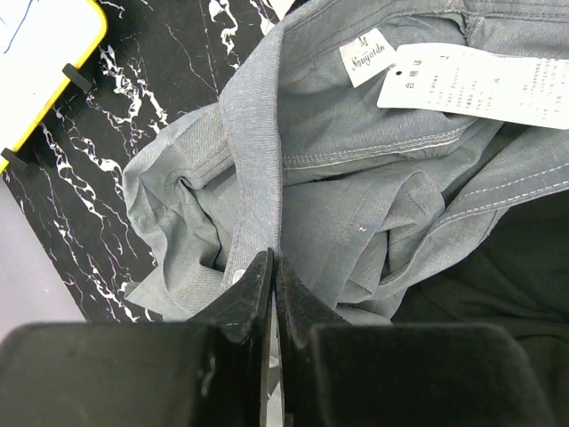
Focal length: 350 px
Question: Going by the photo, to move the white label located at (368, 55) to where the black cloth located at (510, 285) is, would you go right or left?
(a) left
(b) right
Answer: b

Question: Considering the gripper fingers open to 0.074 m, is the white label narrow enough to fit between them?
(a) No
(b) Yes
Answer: b

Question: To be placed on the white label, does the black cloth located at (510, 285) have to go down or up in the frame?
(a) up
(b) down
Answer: a

